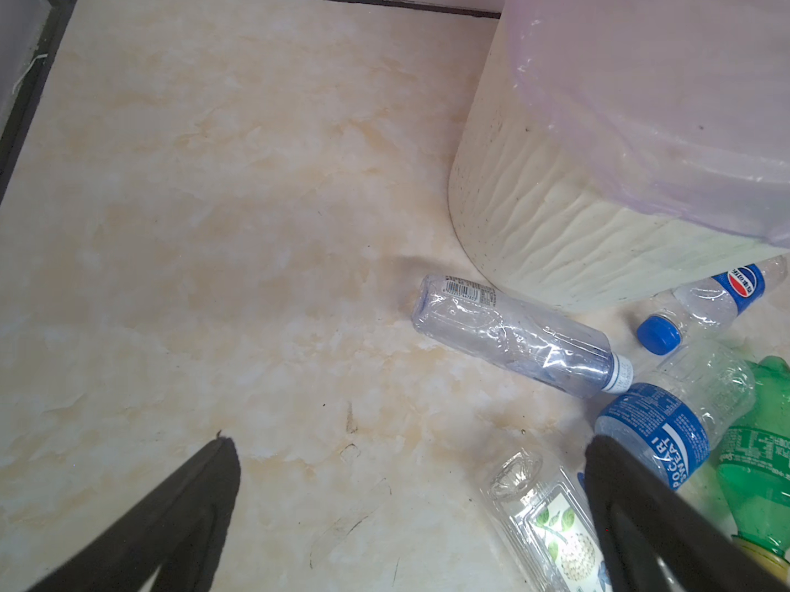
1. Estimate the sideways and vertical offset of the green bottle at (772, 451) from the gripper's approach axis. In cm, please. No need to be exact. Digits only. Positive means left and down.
(-28, 17)
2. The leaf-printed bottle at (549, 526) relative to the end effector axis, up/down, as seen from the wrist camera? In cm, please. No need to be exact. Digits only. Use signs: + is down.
16
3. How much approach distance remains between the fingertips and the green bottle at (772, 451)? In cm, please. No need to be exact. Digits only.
13
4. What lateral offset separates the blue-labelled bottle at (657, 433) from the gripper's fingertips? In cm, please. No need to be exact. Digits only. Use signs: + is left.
-18
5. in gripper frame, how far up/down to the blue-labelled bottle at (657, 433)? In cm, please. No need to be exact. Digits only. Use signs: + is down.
14
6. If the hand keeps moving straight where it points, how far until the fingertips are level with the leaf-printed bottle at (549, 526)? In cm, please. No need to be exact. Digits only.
7
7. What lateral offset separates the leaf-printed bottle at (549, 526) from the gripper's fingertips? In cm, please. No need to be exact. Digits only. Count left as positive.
-9
